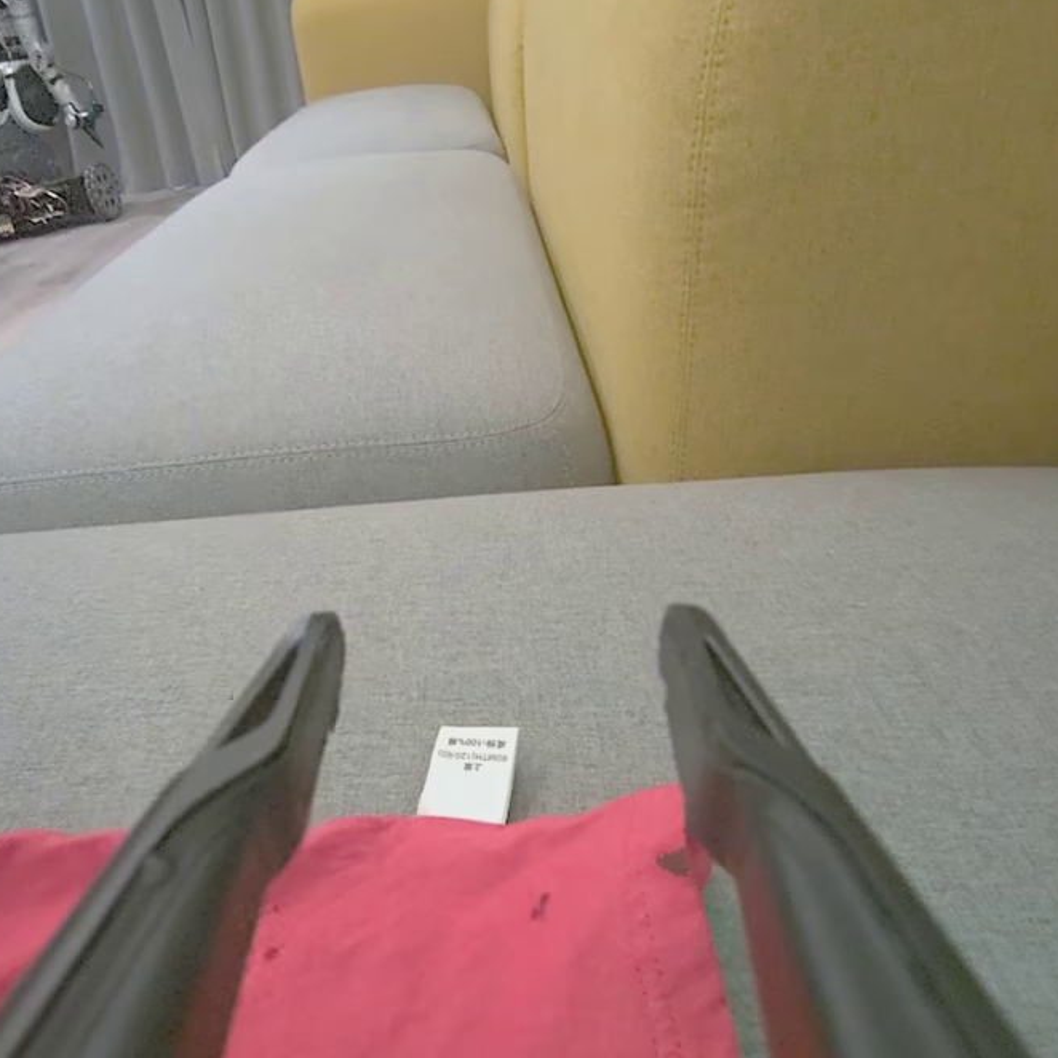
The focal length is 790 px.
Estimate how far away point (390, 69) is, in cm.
243.4
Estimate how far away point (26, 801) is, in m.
0.250
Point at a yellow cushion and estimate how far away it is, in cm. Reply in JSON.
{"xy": [868, 127], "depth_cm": 38.5}
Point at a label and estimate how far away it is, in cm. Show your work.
Position in the image: (470, 774)
Edge pixels: (429, 766), (513, 776)
Size in pixels = sqrt((513 - 429)^2 + (776 - 766)^2) = 85 px
True size: about 2.6 cm
Depth = focal length * true size / size in pixels = 790 * 2.6 / 85 = 24.2 cm
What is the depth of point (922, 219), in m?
0.409
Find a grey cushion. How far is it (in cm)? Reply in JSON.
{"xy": [315, 353], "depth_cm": 61.5}
